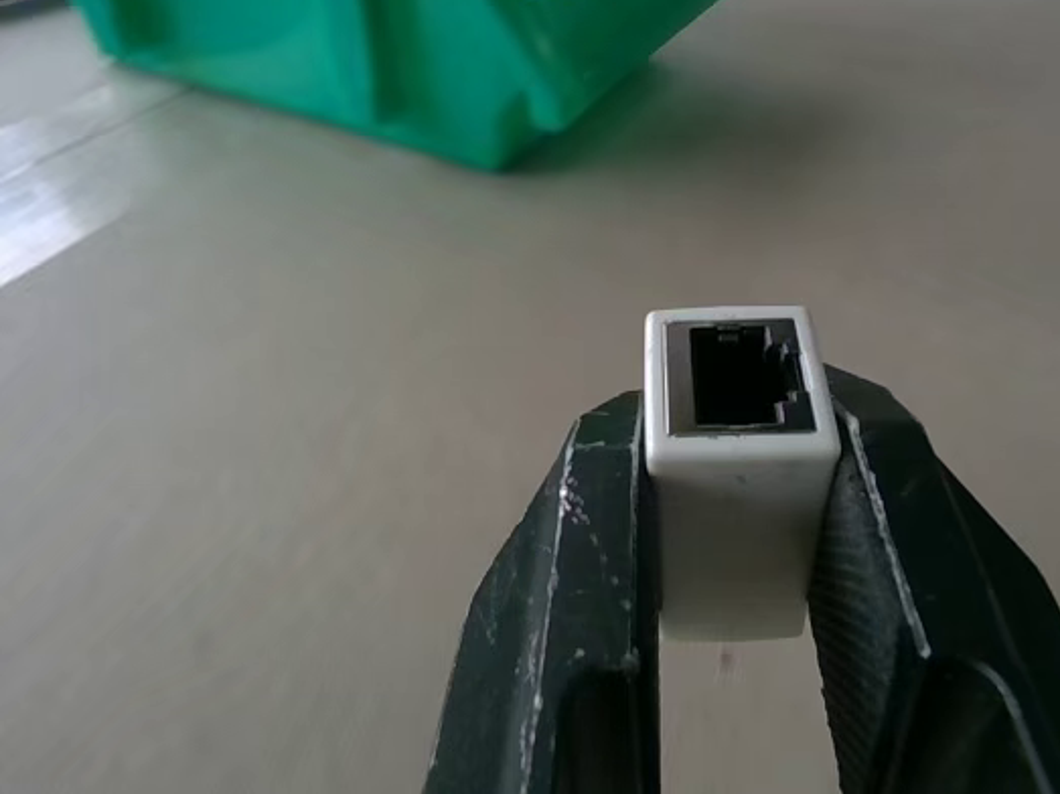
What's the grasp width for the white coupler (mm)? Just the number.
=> 17
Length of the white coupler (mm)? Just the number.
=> 36
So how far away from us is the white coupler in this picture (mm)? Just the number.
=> 73
